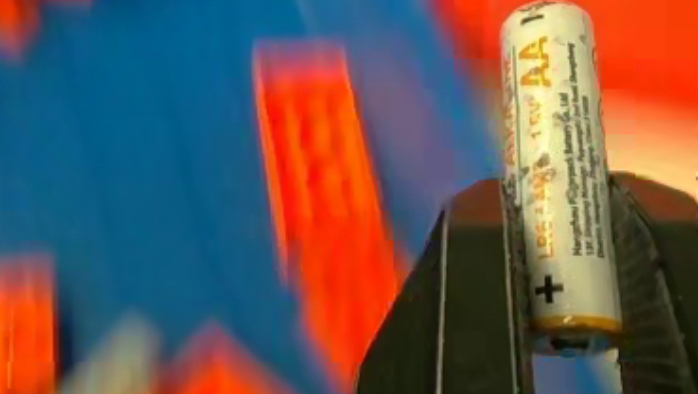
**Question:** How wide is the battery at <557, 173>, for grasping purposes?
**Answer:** 0.5 inches

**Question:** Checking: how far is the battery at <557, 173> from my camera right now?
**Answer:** 3.6 inches

